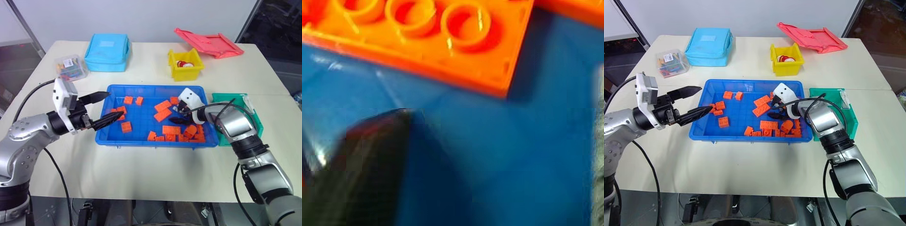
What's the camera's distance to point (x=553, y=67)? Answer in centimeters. 10.8 cm
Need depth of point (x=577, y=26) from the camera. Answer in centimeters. 11.1 cm
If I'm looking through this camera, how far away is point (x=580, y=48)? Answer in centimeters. 10.9 cm
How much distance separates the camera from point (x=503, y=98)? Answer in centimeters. 10.4 cm
